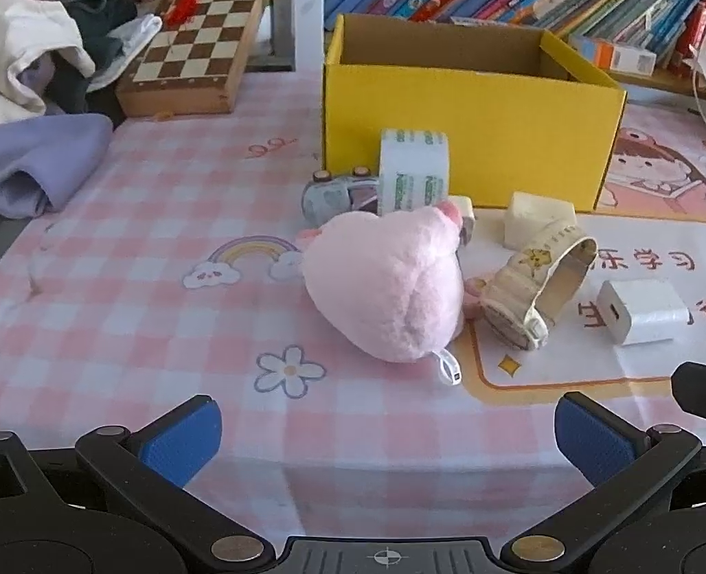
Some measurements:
Which of these is closer to the viewer: the spot at [416, 333] or the spot at [528, 128]? The spot at [416, 333].
Which is closer: the spot at [642, 379], the spot at [520, 53]? The spot at [642, 379].
Which is the more faraway one, the spot at [138, 320] or the spot at [3, 193]? The spot at [3, 193].
Tell me the distance between the camera and the spot at [322, 406]. Measure in inches. No need to be exact. ~10 inches.
